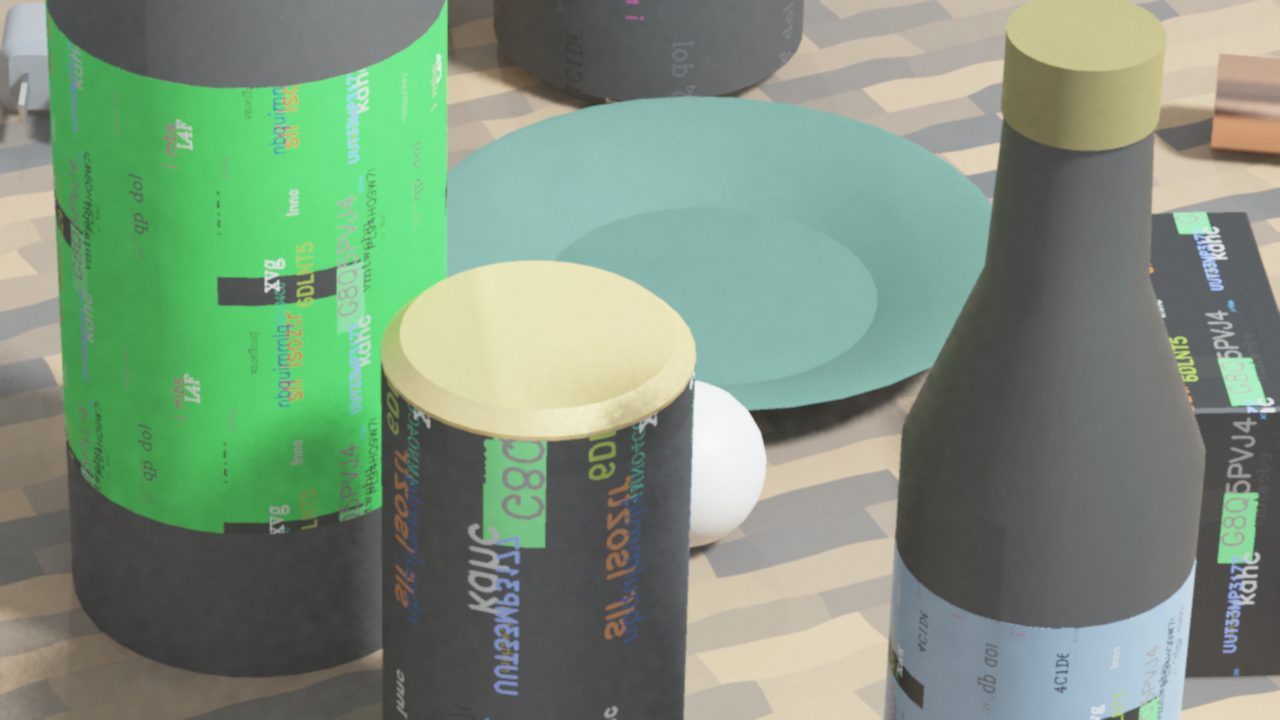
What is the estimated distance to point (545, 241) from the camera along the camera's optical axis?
1.310 meters

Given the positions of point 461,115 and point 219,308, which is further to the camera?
point 461,115

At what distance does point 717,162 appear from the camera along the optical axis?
1.338m

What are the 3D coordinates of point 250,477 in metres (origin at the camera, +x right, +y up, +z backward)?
(-0.087, -0.026, -1.128)

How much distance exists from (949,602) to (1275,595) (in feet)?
0.605

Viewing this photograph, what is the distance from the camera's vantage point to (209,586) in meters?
1.145

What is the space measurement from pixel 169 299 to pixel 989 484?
21.9 centimetres

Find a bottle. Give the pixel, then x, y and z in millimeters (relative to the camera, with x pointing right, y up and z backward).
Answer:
[1054,415], at (79, -11, -967)

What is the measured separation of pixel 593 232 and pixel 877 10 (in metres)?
0.153

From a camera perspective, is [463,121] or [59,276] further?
[463,121]

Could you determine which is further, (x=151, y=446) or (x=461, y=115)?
(x=461, y=115)

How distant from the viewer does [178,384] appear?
1118 millimetres

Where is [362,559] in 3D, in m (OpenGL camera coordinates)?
(-0.063, -0.045, -1.151)

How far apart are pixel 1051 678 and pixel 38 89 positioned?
18.36 inches

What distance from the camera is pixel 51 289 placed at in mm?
1297

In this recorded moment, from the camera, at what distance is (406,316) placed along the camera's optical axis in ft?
3.483

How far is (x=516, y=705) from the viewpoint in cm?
106.9

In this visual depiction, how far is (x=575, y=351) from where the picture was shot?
1052 millimetres
